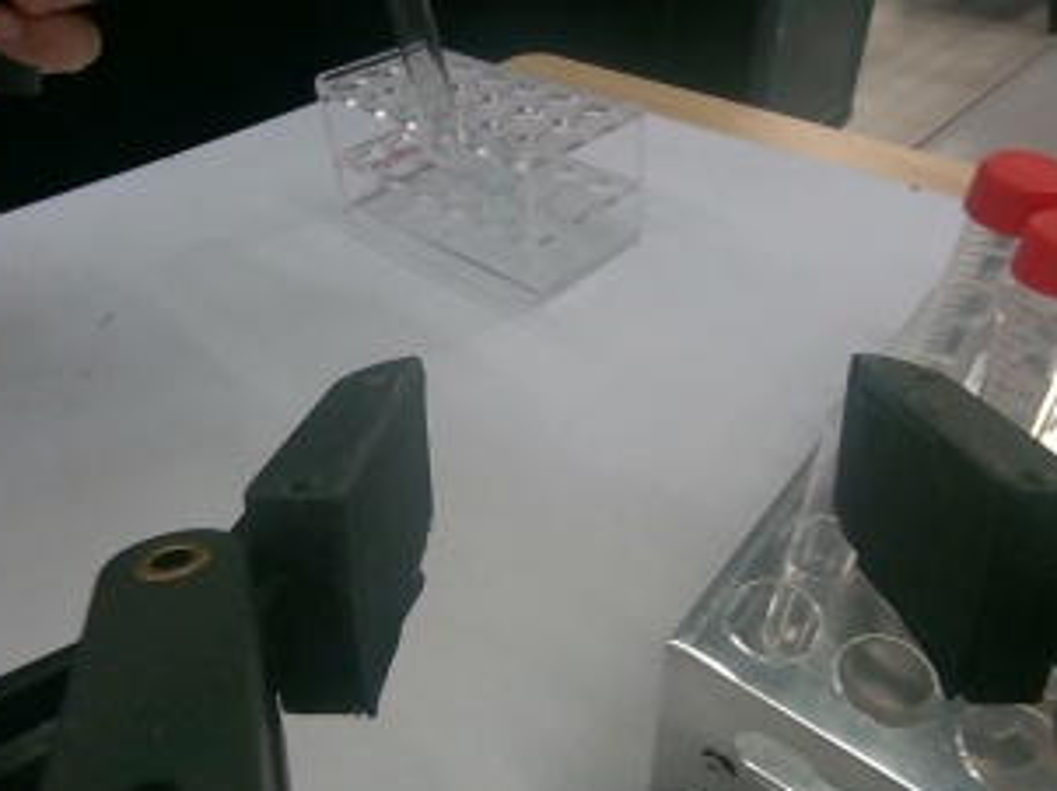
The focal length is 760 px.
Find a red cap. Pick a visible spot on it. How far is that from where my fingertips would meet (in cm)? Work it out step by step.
Where the fingertips would meet: pixel (640, 464), depth ≈ 11.2 cm
Red cap: pixel (1027, 183), depth ≈ 15.9 cm
Forward = object depth - fingertip depth = 15.9 - 11.2 = 4.7 cm
Right of the fingertips ≈ 8.5 cm
Down from the fingertips ≈ -5.6 cm
Total distance = √(forward² + right² + down²) = √(4.7² + 8.5² + (-5.6)²) = 11.2 cm
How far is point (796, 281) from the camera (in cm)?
37.6
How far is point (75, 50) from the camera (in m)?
0.240
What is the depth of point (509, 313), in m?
0.361
